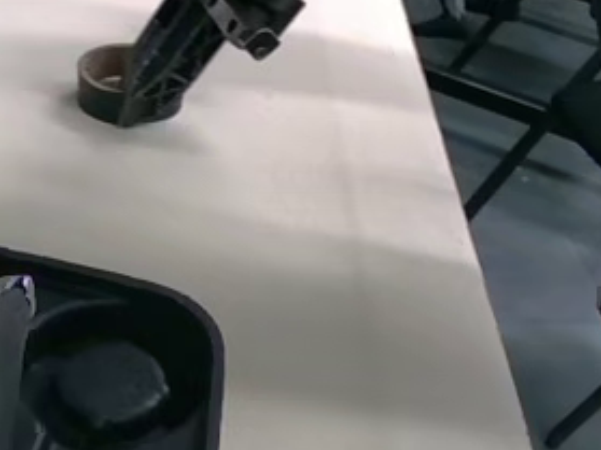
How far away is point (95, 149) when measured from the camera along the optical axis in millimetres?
381

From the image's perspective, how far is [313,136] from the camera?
16.71 inches

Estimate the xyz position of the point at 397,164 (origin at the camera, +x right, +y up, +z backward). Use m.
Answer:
(0.046, 0.029, -0.419)

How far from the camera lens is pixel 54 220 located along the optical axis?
13.23 inches

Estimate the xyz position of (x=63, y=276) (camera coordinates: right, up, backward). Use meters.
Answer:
(-0.077, -0.017, -0.272)

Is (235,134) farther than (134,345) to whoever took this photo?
Yes

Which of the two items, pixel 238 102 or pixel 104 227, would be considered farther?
pixel 238 102

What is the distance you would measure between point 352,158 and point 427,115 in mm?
71

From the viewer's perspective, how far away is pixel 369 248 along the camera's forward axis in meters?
0.362

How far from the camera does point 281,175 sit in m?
0.392

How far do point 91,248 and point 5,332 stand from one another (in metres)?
0.240

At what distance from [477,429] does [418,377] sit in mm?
28

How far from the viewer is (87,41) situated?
45.8 centimetres

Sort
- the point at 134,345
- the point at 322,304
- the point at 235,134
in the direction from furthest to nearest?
the point at 235,134, the point at 322,304, the point at 134,345

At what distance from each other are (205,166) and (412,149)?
0.360 feet

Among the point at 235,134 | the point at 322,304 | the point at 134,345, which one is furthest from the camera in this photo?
the point at 235,134

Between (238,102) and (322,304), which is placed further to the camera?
(238,102)

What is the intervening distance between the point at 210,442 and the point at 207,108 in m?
0.227

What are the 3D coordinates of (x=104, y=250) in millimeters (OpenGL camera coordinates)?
(-77, -10, -328)

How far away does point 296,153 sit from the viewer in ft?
1.342

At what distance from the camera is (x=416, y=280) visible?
0.351 metres

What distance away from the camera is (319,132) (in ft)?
1.410
